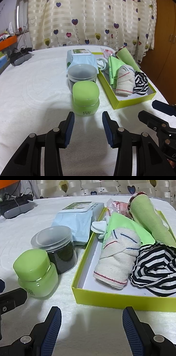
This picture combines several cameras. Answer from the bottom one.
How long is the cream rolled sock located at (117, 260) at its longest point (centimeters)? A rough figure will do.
8

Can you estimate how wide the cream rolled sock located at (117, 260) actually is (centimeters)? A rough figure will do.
4

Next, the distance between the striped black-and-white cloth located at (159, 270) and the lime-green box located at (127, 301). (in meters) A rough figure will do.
0.06

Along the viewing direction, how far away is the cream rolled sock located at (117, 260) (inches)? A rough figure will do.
7

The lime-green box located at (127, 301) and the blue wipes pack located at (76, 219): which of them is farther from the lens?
blue wipes pack

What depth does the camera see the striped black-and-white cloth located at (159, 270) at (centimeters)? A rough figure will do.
18

